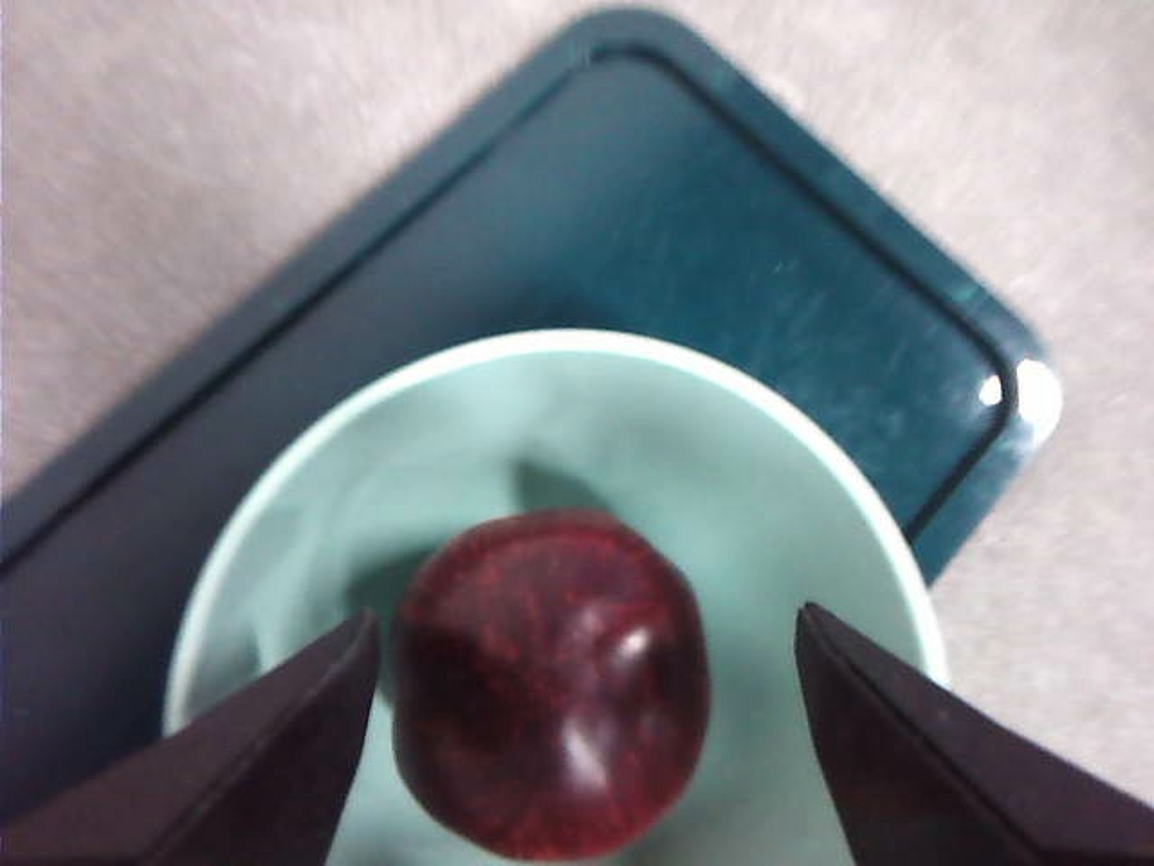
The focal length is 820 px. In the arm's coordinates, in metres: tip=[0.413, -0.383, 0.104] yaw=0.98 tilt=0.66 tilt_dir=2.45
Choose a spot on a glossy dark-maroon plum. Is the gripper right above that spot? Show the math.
Glossy dark-maroon plum: at (550, 679)
Where the gripper would land: (593, 634)
Offset right in the picture ≈ -0.006 m
Offset up in the picture ≈ -0.007 m
Picture right, in the arm's axes = (cos(yaw), sin(yaw)) = (cos(0.98), sin(0.98)) = (0.557, 0.830)
Picture up, in the arm's axes = (-sin(yaw), cos(yaw)) = (-0.830, 0.557)
Move = offset right * picture right + offset up * picture up = -0.006 * (0.557, 0.830) + (-0.007) * (-0.830, 0.557) = (0.002, -0.009) m
Target = tip + move = (0.413, -0.383) + (0.002, -0.009) = (0.415, -0.392) m
Distance to move = sqrt(0.002^2 + (-0.009)^2) = 0.009 m
Lined up (within 0.02 m)? 0.009 < 0.02, so yes
